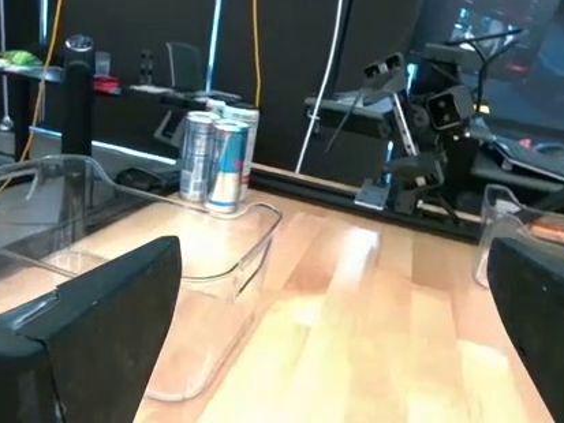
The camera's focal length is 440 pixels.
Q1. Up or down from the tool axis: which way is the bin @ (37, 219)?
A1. Down.

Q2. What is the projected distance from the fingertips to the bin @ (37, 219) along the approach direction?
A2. 29.7 centimetres.

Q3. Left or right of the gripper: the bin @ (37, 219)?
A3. Left.

